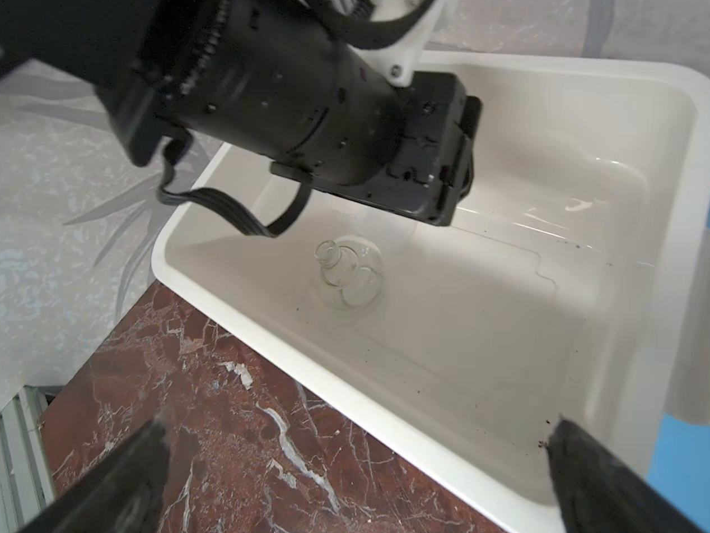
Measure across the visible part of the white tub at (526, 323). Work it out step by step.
Physical size ≈ 24.0 cm
Edges: (367, 429), (631, 62)
Size in pixels = √((631 - 367)² + (429 - 62)²) = 452 px
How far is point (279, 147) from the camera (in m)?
0.14
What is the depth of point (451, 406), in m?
0.33
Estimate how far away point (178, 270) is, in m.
0.29
